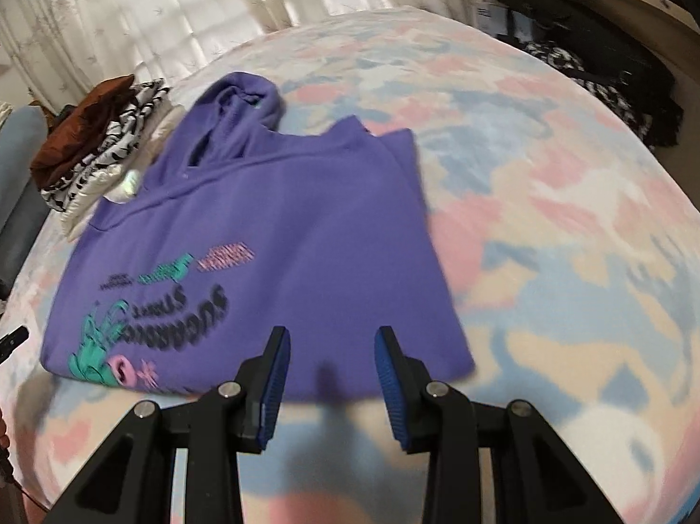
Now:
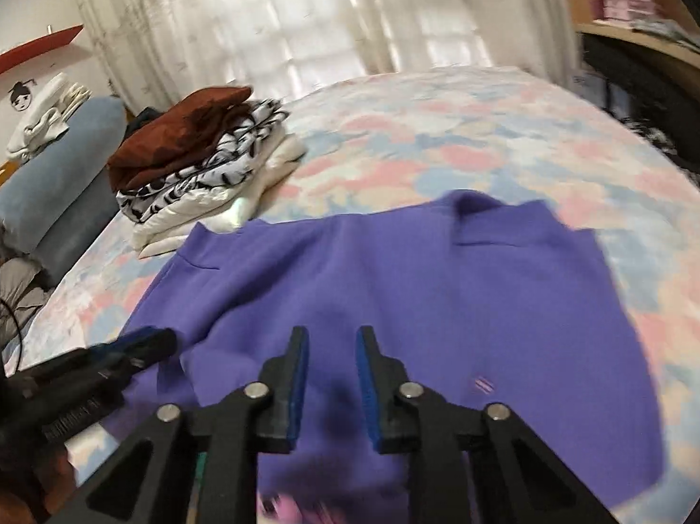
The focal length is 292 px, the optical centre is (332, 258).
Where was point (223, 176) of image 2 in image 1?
[113, 155]
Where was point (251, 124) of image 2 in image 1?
[135, 106]
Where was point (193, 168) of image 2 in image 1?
[92, 154]
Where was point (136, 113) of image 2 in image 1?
[57, 113]
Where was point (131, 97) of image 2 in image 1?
[50, 98]
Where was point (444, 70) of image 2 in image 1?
[335, 18]
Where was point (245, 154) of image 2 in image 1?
[128, 132]
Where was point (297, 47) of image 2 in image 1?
[197, 20]
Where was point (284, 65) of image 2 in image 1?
[187, 39]
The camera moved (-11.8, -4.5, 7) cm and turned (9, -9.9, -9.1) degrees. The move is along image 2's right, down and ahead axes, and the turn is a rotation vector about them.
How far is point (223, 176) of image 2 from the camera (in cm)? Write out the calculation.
In image 1: (113, 155)
Lens distortion: too large to triangulate
Estimated depth ~ 39.7 cm
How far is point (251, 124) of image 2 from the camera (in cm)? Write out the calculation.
In image 1: (135, 106)
Lens distortion: too large to triangulate
Estimated depth ~ 43.8 cm
